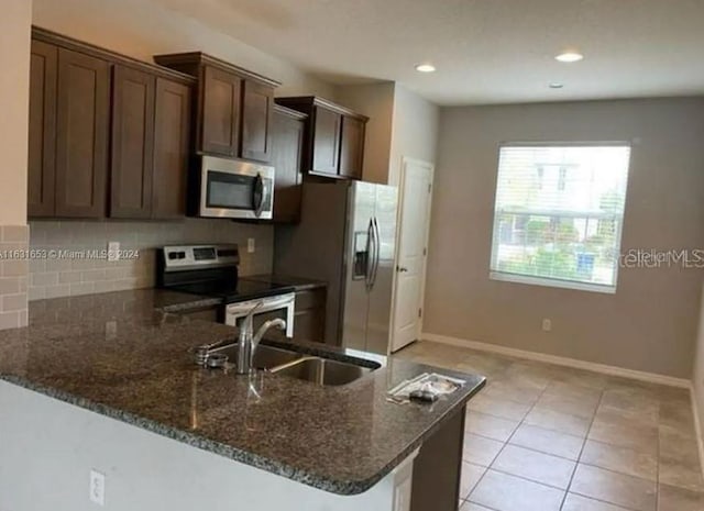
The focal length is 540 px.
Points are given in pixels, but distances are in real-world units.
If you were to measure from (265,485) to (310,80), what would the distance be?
4297 mm

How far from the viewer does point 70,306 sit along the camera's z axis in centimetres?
288

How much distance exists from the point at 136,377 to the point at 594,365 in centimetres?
502

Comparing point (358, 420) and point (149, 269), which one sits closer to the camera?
point (358, 420)

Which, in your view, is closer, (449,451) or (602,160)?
(449,451)

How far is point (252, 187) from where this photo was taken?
12.6 feet

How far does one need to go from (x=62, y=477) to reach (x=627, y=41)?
3972mm

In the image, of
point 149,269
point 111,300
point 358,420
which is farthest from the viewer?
point 149,269

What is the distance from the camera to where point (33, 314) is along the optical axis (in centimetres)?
261

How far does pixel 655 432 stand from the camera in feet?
12.8

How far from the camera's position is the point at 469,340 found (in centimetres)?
618

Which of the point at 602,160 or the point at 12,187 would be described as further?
the point at 602,160

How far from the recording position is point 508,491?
2.96m

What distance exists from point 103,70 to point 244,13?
1116mm

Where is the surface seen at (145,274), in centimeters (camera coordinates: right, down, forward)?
(-139, 13, 363)

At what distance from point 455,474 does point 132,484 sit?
1.15 m

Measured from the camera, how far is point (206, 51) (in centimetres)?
391

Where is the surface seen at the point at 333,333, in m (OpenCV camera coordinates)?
(-0.15, 0.65, 4.46)

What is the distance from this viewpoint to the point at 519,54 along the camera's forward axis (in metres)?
4.00

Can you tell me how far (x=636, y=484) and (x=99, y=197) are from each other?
11.3ft

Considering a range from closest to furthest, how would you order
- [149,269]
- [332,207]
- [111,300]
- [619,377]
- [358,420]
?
[358,420] → [111,300] → [149,269] → [332,207] → [619,377]

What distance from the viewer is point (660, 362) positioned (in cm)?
523

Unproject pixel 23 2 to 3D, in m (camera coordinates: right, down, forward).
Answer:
(-1.29, -1.00, 2.12)
